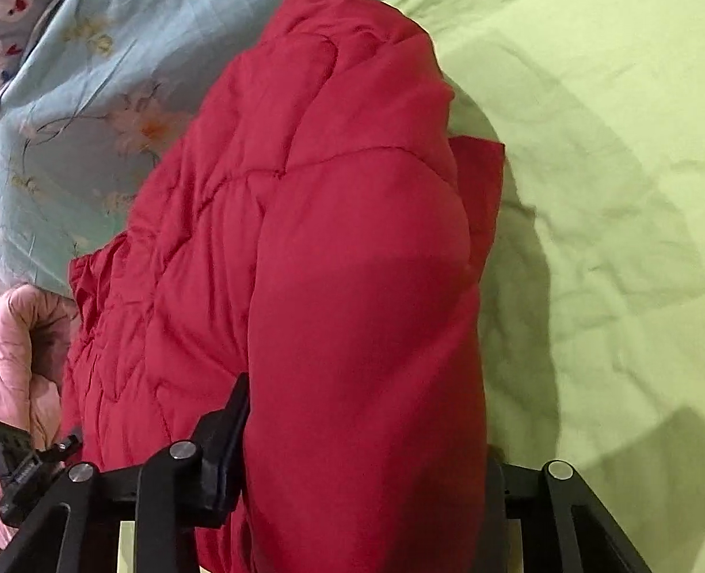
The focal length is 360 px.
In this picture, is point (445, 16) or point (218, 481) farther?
point (445, 16)

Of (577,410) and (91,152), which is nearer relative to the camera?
(577,410)

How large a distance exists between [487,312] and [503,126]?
0.314 ft

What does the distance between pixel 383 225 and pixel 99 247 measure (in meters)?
0.571

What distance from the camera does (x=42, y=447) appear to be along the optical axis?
18.69 inches

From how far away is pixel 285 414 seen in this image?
75 millimetres

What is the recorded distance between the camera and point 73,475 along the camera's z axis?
54 mm

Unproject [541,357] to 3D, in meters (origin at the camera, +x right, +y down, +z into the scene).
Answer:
(0.073, 0.027, 0.121)

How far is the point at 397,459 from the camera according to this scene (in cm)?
6.3

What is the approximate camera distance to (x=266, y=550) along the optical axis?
0.065 metres

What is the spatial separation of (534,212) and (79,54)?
40.7 cm

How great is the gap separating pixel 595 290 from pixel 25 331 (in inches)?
34.64

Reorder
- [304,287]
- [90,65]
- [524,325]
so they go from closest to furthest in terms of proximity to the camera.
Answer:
[304,287]
[524,325]
[90,65]

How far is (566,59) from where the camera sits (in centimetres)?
13.5

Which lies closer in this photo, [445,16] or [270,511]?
[270,511]

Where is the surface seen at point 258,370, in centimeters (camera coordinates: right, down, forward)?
(-2.4, 2.1, 8.6)

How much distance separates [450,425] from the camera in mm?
69

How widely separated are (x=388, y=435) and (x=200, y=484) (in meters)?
0.044

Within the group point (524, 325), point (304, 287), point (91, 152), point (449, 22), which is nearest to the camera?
point (304, 287)

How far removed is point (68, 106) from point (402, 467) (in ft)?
1.411

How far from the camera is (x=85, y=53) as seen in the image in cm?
21.8

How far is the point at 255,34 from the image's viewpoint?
24.0 cm

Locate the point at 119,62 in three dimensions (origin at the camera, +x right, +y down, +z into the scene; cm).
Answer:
(-21.3, -21.6, 23.3)
